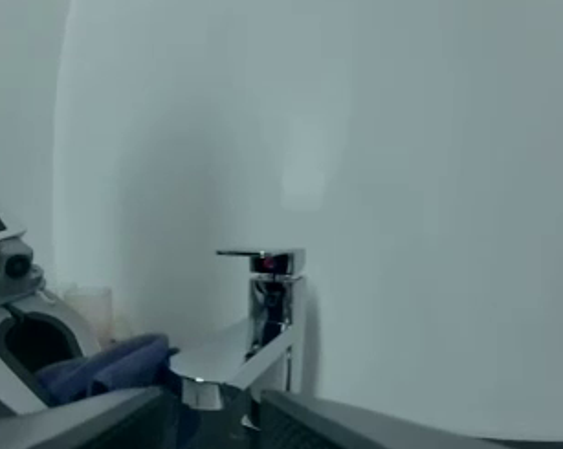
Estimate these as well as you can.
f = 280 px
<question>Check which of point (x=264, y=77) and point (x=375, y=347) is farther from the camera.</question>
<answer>point (x=264, y=77)</answer>
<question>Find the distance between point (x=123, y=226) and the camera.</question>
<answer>approx. 0.397 m</answer>
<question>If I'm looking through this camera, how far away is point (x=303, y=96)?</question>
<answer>approx. 0.308 m</answer>
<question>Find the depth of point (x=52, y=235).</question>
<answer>approx. 0.470 m</answer>
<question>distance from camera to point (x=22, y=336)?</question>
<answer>approx. 0.119 m</answer>
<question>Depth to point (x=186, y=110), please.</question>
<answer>approx. 0.361 m</answer>
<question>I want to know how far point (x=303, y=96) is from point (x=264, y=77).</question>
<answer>approx. 0.057 m</answer>
